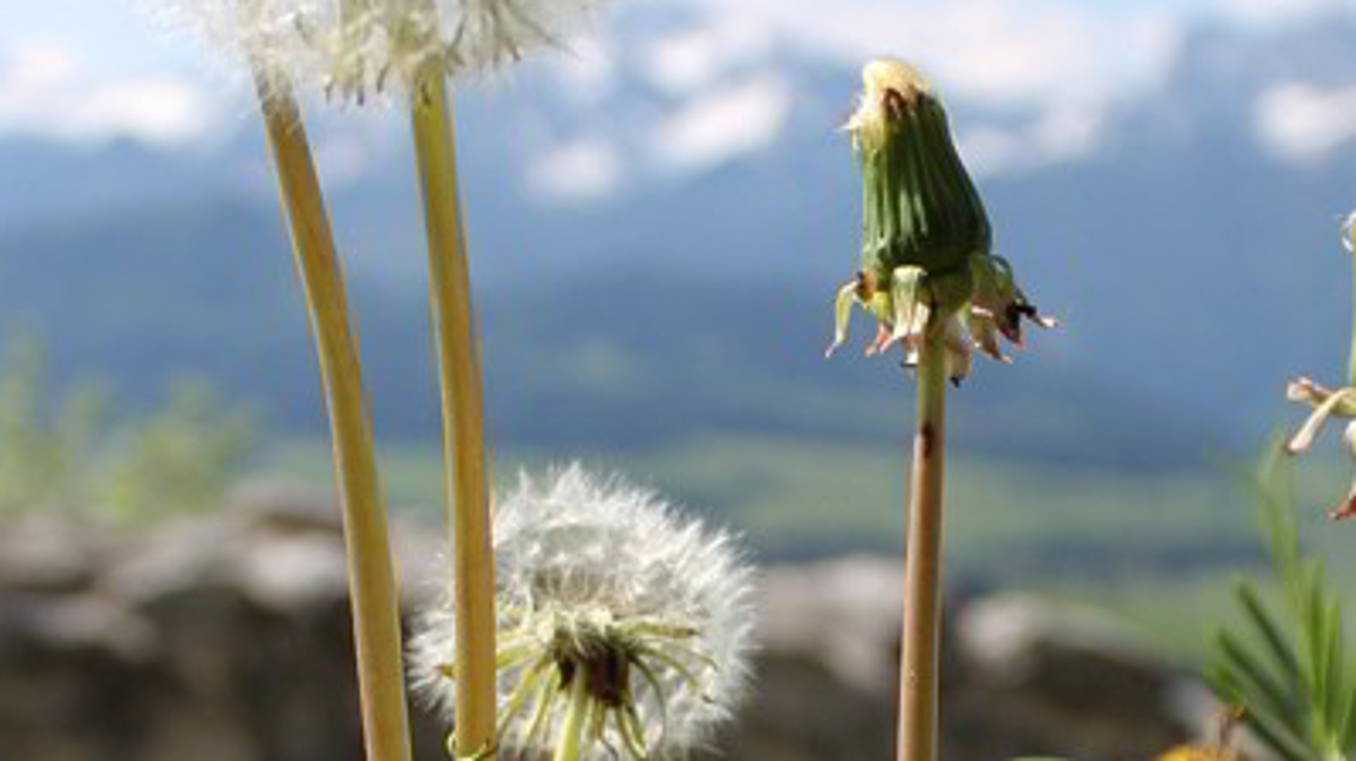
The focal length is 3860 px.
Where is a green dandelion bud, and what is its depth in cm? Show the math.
Location: (926, 232)
Endpoints: (878, 62), (963, 378)
Span in pixels = √((963 - 878)² + (378 - 62)²) = 327 px
Physical span ≈ 2.7 cm
Distance from the camera = focal length × physical span / span in pixels = 3860 × 2.7 / 327 = 31.9 cm
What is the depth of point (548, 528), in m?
0.362
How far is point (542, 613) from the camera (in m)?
0.353
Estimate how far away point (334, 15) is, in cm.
28.3
